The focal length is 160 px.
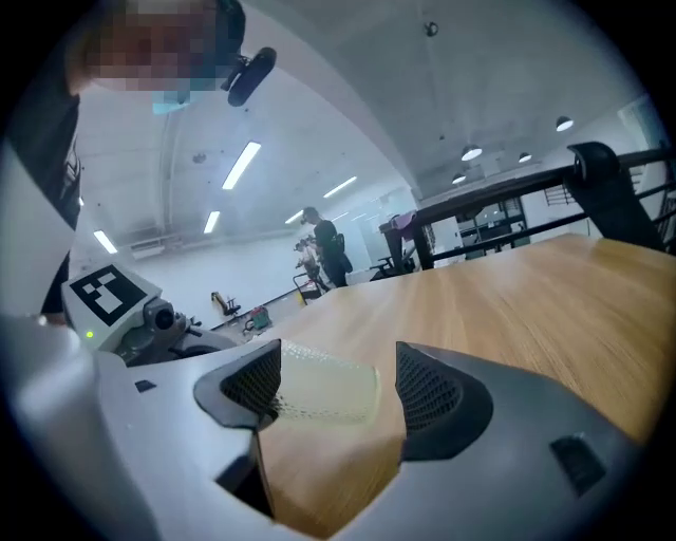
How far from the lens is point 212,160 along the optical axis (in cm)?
230.9

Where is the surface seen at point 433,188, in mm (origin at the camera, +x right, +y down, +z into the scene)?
(3327, -2767, 4814)

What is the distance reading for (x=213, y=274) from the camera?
467.0 centimetres

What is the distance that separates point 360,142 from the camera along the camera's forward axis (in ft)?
11.153

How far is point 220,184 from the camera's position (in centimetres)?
306.9

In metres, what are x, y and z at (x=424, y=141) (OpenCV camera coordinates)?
(2.058, -3.057, 2.998)

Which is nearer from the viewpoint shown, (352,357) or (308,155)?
(352,357)

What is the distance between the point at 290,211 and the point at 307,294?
4389mm

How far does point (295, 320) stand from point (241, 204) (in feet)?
16.443

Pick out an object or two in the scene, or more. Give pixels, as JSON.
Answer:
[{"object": "cup", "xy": [321, 390]}]

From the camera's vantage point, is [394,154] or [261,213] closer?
[394,154]

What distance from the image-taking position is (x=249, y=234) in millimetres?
5684

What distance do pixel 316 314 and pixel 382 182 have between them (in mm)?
5458

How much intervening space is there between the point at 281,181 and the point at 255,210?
155.4cm

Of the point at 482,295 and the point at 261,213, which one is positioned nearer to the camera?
the point at 482,295

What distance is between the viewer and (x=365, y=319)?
41.1cm

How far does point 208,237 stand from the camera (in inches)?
184.76

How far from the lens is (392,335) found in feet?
0.974
